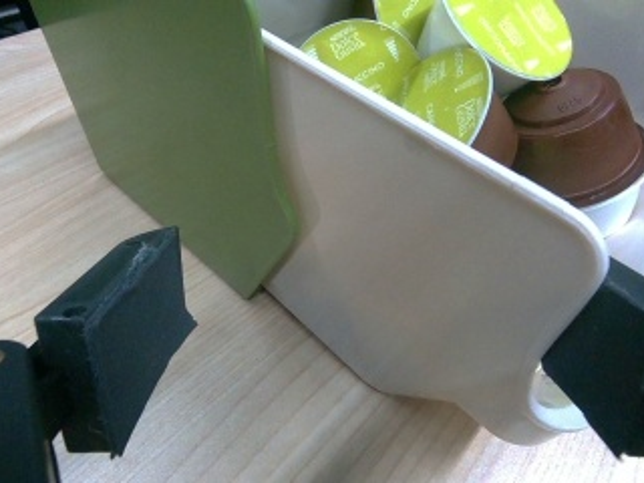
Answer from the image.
How far does the camera sit from the drawer wall at (417, 262)? (in centimeters)

8.8 cm

Compute the depth of the sleeve at (176, 121) in camera coordinates. (in centimeters)

13.5 cm

If I'm looking through this camera, how far away is the spot at (490, 69)? (in centimeters)

12.6 cm

At what distance from the camera does the spot at (590, 25) appear? (in centimeters)

16.7 cm

Compute the depth of the spot at (610, 147) in camera coordinates. (in centimeters)

14.1 cm

I need to know which of the spot at (566, 333) and the spot at (620, 31) is farther from the camera.

the spot at (620, 31)

Give me the range from the camera to the spot at (162, 264). (in centimeters)

8.9 cm

